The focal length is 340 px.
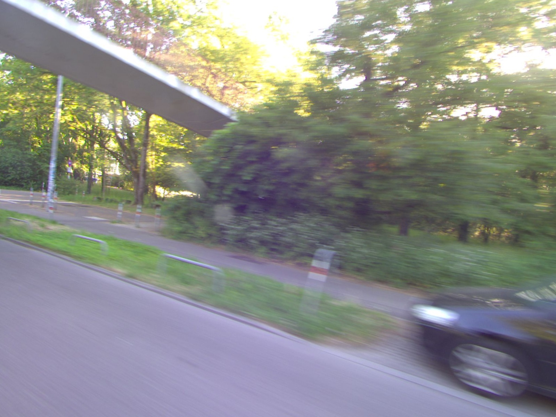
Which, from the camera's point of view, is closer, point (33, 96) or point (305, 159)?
point (305, 159)

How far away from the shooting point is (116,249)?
882 centimetres

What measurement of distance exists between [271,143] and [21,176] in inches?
1338

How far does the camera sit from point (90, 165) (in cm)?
3942

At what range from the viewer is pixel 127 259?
755 cm

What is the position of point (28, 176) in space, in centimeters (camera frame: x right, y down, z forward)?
(-2527, -314, 3375)

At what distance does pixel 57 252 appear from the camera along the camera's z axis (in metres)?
7.77

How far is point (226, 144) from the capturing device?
10.7 meters

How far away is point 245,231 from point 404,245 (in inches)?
182

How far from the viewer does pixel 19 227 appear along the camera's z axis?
1015cm

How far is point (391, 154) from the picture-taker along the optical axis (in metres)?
7.87

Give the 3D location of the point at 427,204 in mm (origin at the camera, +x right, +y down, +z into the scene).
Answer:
(4185, -96, 9792)

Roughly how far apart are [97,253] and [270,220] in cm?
495

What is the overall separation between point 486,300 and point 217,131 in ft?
27.7

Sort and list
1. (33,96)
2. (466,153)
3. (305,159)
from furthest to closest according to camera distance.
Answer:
(33,96) → (305,159) → (466,153)

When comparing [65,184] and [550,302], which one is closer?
[550,302]

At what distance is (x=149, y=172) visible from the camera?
31470 millimetres

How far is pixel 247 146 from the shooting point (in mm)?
10174

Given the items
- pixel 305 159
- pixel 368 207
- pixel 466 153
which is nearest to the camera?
pixel 466 153

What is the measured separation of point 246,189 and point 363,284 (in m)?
4.21

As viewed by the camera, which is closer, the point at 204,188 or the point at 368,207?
the point at 368,207

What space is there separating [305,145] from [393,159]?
2.08 metres

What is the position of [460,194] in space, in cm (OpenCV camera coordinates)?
(404, -30, 778)
